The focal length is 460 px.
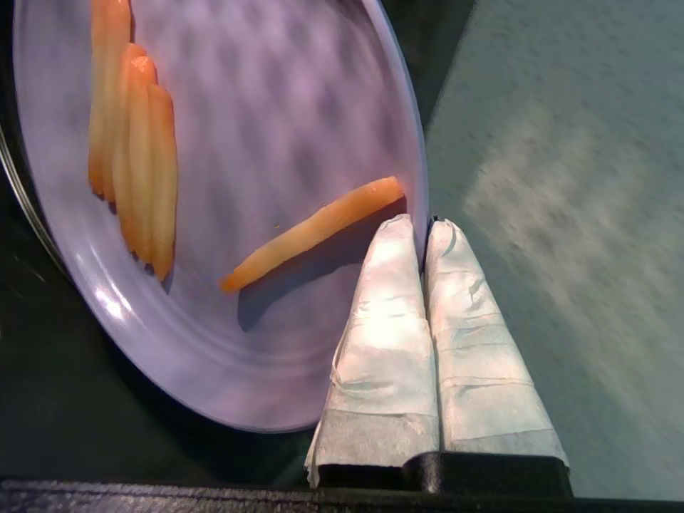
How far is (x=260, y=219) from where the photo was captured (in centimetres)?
18.1

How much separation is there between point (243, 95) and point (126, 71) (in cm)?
5.2

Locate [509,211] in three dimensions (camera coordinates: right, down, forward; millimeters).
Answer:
(83, -22, 221)

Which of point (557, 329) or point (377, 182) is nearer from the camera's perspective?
point (377, 182)

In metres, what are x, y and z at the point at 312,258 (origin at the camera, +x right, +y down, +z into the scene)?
(-0.011, 0.001, 0.170)

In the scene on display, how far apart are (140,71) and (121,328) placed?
109 mm

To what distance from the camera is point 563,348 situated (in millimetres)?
222

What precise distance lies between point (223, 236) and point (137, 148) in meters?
0.049

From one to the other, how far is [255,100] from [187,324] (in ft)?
0.334

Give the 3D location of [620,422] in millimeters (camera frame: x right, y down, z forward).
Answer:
(137, 82, 216)

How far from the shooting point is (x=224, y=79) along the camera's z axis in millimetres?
174

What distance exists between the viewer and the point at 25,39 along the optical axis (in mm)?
191

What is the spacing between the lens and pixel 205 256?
0.199 m

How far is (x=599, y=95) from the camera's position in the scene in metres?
0.189

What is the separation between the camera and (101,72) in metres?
0.189

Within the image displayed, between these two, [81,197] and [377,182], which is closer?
[377,182]

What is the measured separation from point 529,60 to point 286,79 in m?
0.114

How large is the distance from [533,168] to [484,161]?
0.078 ft

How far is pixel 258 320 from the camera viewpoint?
0.630 feet

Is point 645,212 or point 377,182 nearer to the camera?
point 377,182

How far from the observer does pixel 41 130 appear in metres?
0.204
